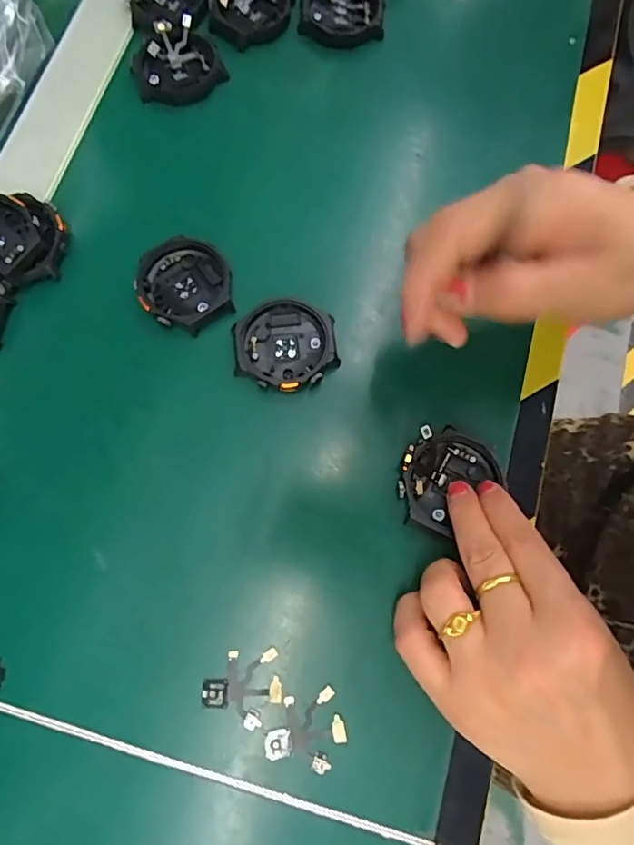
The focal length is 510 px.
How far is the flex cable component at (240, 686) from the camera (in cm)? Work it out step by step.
Edge pixels: (259, 655), (259, 727)
True span ≈ 3.2 cm
Span in pixels = 727 − 655 = 72 px
Distance = focal length × true span ÷ span in pixels = 510 × 3.2 ÷ 72 = 22.7 cm
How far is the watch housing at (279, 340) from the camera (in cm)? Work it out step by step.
Edge pixels: (233, 345), (336, 345)
True span ≈ 5.3 cm
Span in pixels = 336 − 233 = 103 px
Distance = focal length × true span ÷ span in pixels = 510 × 5.3 ÷ 103 = 26.2 cm
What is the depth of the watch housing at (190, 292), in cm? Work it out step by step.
Edge pixels: (134, 285), (232, 285)
True span ≈ 5.3 cm
Span in pixels = 232 − 134 = 98 px
Distance = focal length × true span ÷ span in pixels = 510 × 5.3 ÷ 98 = 27.6 cm
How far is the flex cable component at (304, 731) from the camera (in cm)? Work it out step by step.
Edge pixels: (326, 684), (326, 774)
True span ≈ 3.9 cm
Span in pixels = 774 − 684 = 90 px
Distance = focal length × true span ÷ span in pixels = 510 × 3.9 ÷ 90 = 22.1 cm
